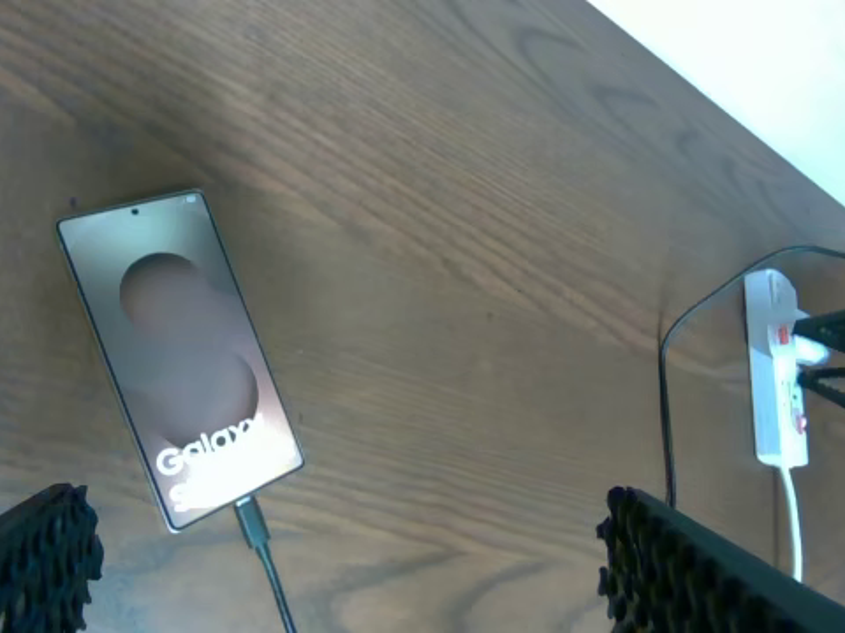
In a left-right mirrored copy of the photo, which side of the white adapter block seen at (778, 350) is the phone on, right or left?
[A] right
[B] left
A
The arm nudges the phone directly toward the white adapter block seen at (778, 350). In which image direction does the phone move, right or left?
[A] right
[B] left
A
Sorting objects by depth in ascending order, with depth measured from the camera, which comes first, the white adapter block seen at (778, 350) or the phone?
[A] the phone
[B] the white adapter block
A
Which would a tape measure from the camera show a bigger reading for, the phone or the white adapter block seen at (778, 350)?
[A] the white adapter block
[B] the phone
A
Suppose you tipped the photo onto its side so its top edge faced right. Which of the phone or the white adapter block seen at (778, 350) would sit nearer the left edge?
[A] the phone
[B] the white adapter block
B
